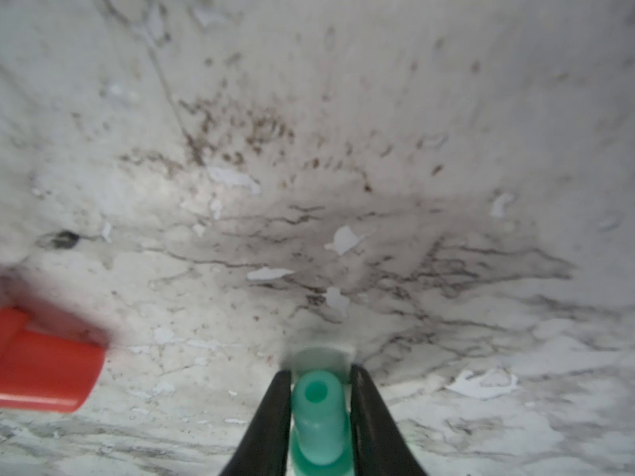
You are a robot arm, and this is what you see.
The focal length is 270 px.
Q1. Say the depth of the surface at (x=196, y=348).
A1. approx. 91 millimeters

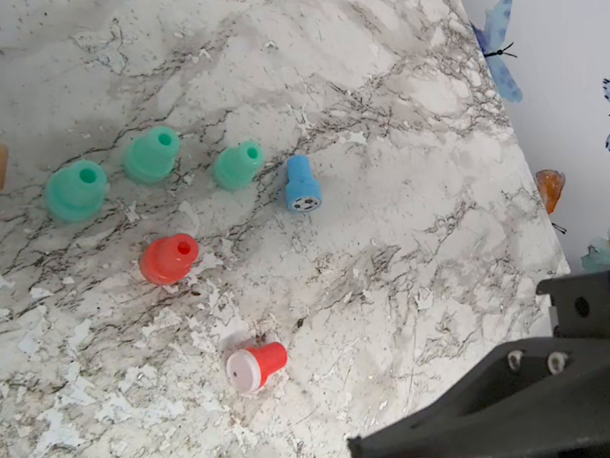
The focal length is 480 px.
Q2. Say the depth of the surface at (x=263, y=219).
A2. approx. 374 millimeters

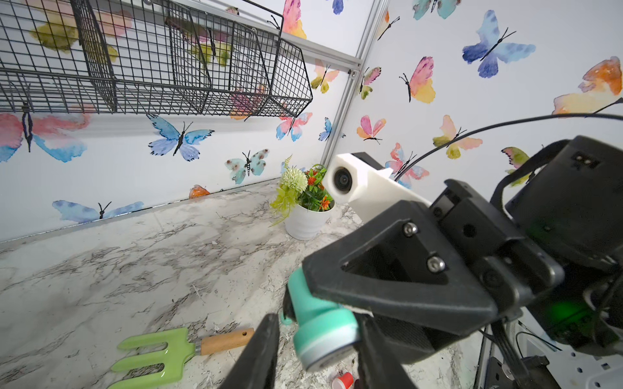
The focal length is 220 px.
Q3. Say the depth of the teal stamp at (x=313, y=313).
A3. approx. 84 millimeters

